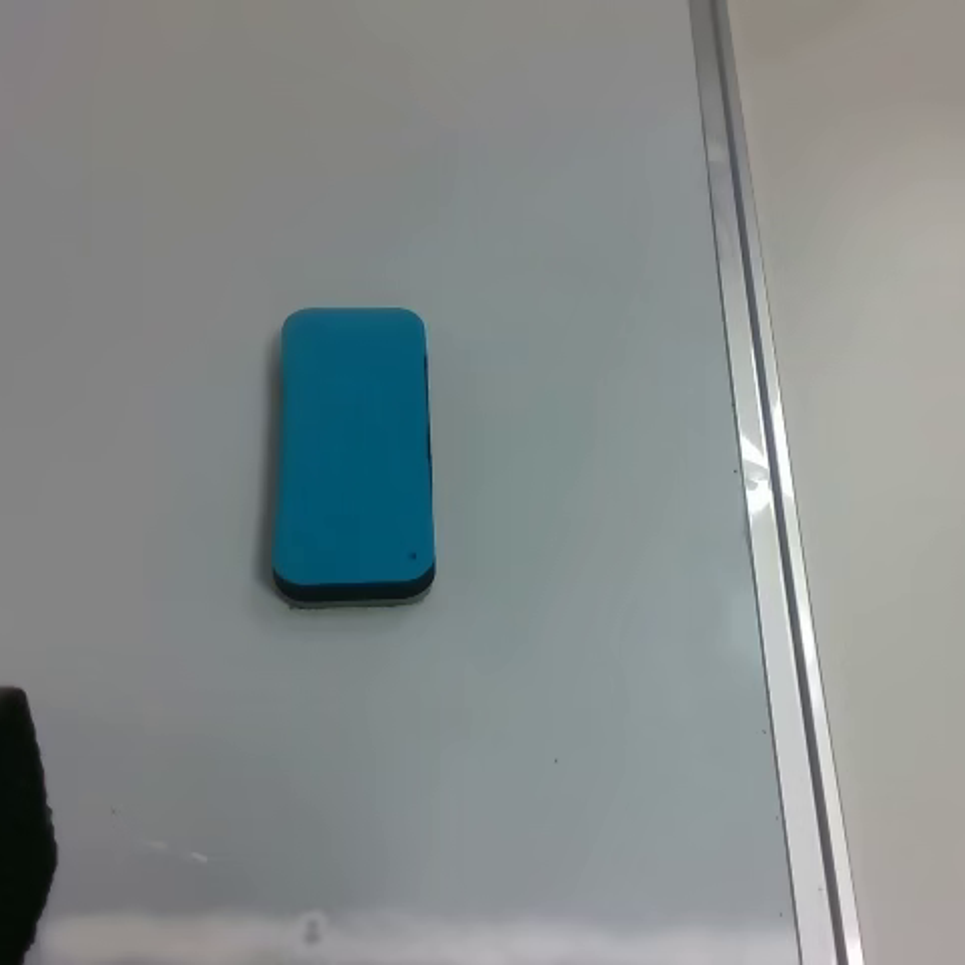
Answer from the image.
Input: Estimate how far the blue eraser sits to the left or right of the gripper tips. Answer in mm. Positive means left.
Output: 55
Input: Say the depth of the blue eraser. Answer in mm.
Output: 412
